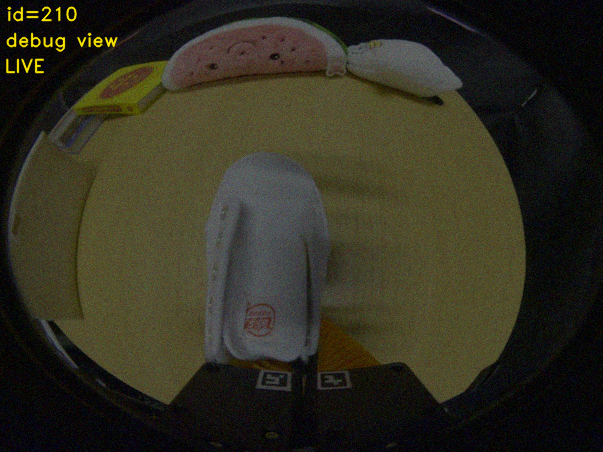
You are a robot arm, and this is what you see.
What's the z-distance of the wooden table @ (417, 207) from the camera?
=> 6.9 inches.
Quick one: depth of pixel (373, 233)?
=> 6.5 inches.
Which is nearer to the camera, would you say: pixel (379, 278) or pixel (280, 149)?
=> Pixel (379, 278).
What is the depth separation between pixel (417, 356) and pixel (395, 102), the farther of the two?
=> 4.0 inches.
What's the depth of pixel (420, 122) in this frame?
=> 8.7 inches.
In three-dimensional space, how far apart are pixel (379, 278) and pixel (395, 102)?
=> 11.6 inches.
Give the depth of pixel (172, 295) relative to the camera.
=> 5.7 inches.
